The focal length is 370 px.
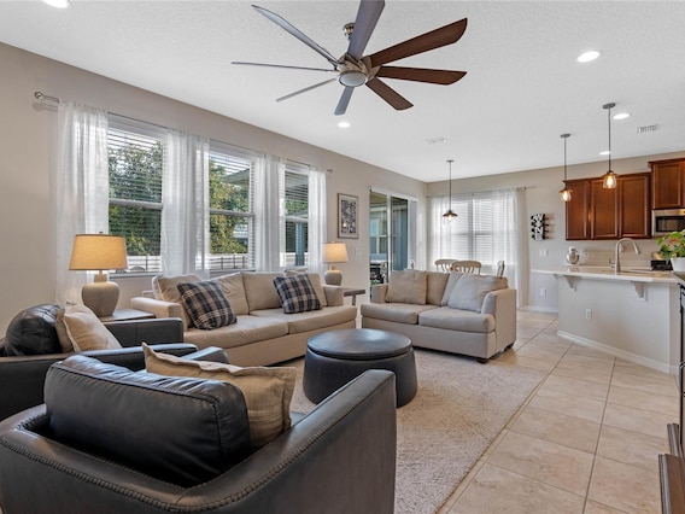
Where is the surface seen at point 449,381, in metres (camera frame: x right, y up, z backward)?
(0.92, -1.07, -3.15)

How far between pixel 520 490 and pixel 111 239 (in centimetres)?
312

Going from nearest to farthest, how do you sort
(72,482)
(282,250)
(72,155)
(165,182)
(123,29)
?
(72,482) → (123,29) → (72,155) → (165,182) → (282,250)

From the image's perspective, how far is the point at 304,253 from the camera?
5397mm

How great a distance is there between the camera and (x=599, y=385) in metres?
3.05

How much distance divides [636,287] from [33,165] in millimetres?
5627

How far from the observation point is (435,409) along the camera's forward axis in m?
2.60

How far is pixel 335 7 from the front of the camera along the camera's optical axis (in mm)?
2362

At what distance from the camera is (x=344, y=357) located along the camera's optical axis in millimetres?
2551

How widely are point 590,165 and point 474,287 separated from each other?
4.15m

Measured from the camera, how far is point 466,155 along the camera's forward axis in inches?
234

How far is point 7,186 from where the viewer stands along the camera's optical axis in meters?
2.89

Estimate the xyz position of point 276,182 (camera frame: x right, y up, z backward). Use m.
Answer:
(-0.87, 0.98, -4.87)

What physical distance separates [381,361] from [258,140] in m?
3.37

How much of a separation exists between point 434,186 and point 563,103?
4.42 meters

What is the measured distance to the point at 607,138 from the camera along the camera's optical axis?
4.98 meters

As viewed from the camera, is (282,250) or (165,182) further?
(282,250)

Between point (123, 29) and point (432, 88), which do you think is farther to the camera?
point (432, 88)

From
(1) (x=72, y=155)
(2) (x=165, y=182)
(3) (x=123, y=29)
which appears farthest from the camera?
(2) (x=165, y=182)

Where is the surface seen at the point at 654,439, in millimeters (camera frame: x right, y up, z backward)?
(1858, -1088, -2173)

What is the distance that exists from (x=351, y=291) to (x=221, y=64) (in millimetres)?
3012

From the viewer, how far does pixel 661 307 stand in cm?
349

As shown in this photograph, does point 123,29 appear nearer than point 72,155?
Yes
